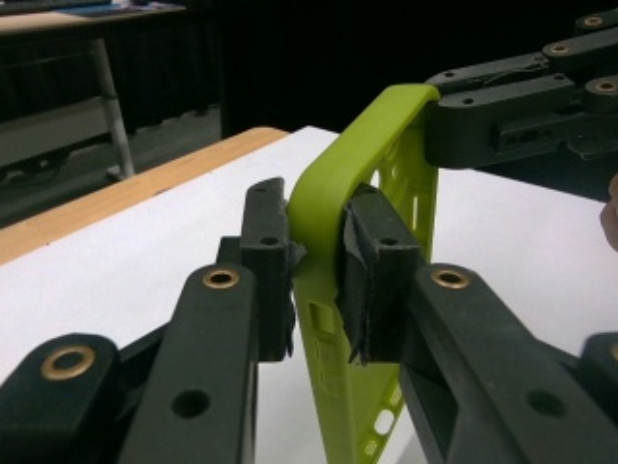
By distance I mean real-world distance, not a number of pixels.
The spot at 595,70 and the spot at 124,62 are 232.7 cm apart.
The range from the camera to the spot at 124,62 is 207.3 cm.
In the comparison between the spot at 561,47 and the spot at 337,198, the closer to the camera is the spot at 337,198.
Going straight from the spot at 561,47 to the spot at 10,348 covers 35.0 cm.
Judging by eye, the spot at 286,113 is 157.7 cm from the camera.
The 3D distance between the spot at 265,47 and the spot at 337,198 comes to 146.5 cm.
